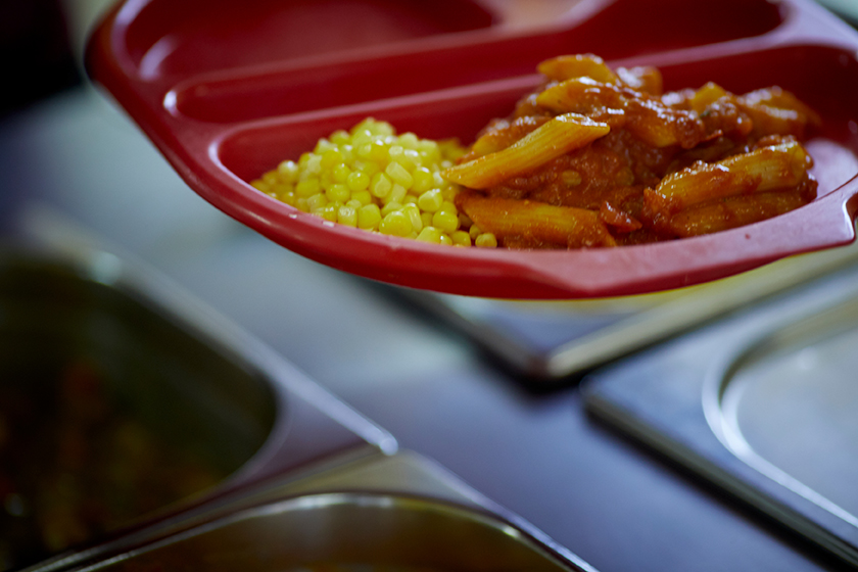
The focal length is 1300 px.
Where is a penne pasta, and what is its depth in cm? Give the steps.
Pixel: (730, 177)
Opposite edges: (645, 199), (808, 158)
Apparent span = √((808 − 645)² + (199 − 158)²) = 168 px
Physical span ≈ 5.0 cm
Distance = focal length × physical span ÷ apparent span = 1300 × 5.0 ÷ 168 = 38.7 cm
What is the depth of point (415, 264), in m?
0.346
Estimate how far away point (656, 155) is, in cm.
40.1
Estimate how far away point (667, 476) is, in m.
0.482
